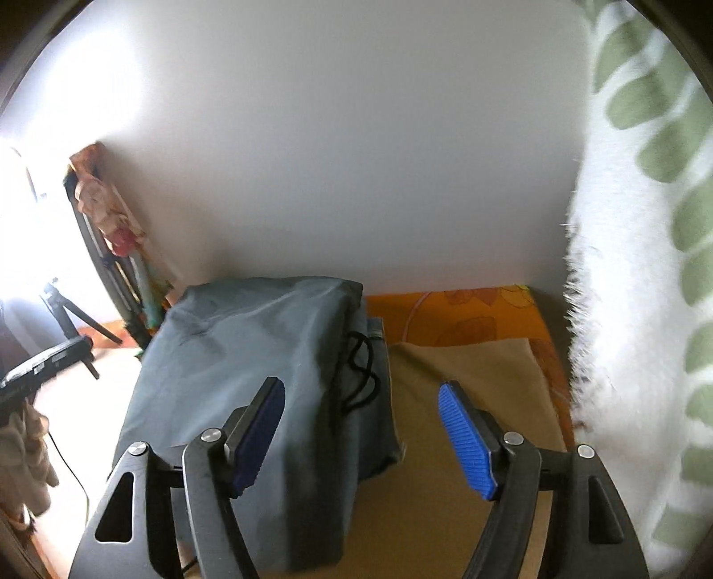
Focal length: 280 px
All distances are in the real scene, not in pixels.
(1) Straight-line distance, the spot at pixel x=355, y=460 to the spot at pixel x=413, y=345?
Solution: 5.5 inches
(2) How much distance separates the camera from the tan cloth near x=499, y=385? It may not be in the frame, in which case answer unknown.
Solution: 8.9 inches
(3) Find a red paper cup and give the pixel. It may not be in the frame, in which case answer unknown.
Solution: unknown
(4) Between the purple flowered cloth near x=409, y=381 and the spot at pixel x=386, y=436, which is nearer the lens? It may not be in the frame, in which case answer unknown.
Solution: unknown
